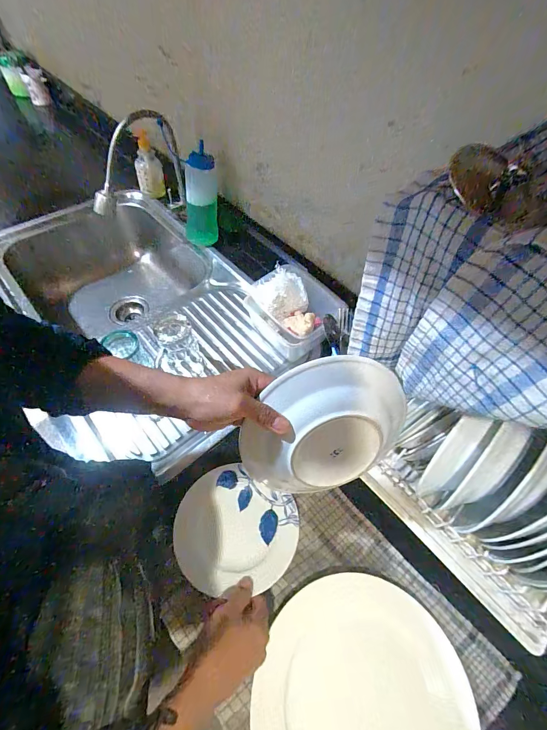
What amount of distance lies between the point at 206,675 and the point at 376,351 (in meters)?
0.400

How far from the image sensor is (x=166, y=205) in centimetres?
95.3

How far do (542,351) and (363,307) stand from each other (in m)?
0.155

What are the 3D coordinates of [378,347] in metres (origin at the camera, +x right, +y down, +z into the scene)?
(0.118, -0.020, 0.361)

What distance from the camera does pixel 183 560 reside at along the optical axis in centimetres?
47.5

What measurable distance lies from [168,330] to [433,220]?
0.471 m

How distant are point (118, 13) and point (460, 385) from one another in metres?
0.884

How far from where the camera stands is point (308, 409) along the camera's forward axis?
14.51 inches

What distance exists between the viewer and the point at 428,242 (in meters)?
0.247

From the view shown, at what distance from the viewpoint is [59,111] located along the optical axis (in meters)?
1.423

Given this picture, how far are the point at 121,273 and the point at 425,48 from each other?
104.3 centimetres

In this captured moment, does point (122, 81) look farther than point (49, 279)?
No

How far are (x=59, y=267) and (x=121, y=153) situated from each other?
1.486 ft

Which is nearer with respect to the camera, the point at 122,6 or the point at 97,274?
the point at 122,6

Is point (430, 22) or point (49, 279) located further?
point (49, 279)

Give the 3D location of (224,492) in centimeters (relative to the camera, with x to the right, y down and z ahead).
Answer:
(-8.1, 21.0, 53.2)

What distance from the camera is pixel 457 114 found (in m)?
0.476

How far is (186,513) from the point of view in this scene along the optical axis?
1.694ft

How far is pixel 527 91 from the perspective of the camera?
446 millimetres

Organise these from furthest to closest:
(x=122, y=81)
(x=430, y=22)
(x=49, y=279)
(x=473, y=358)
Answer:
(x=49, y=279)
(x=122, y=81)
(x=430, y=22)
(x=473, y=358)

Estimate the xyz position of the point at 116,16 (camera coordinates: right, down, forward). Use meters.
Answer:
(-0.304, -0.676, 0.625)

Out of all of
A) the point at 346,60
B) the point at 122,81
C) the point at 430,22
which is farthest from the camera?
the point at 122,81

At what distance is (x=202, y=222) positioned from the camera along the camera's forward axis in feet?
3.006
